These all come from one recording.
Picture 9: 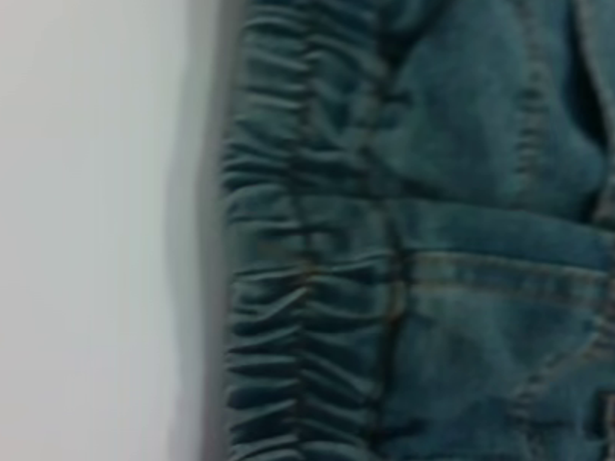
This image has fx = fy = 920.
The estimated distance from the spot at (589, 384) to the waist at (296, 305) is 4 inches.
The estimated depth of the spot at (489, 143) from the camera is 11 inches.
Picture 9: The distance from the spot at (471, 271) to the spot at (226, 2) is 4 inches.
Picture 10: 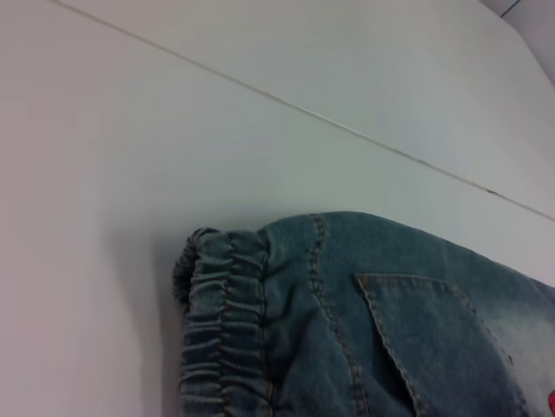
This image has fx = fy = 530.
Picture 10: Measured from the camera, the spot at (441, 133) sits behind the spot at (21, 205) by 13 inches.
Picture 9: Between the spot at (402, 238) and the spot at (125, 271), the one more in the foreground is the spot at (125, 271).
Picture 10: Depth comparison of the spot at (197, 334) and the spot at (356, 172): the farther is the spot at (356, 172).
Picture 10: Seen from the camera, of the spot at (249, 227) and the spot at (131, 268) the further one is the spot at (249, 227).
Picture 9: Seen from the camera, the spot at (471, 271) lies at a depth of 10 inches.
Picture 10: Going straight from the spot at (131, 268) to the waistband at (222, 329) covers 2 inches.
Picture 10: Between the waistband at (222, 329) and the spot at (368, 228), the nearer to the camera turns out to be the waistband at (222, 329).
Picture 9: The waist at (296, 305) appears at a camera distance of 9 inches.
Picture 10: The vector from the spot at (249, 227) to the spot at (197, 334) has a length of 3 inches.
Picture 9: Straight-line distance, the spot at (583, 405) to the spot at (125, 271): 6 inches.
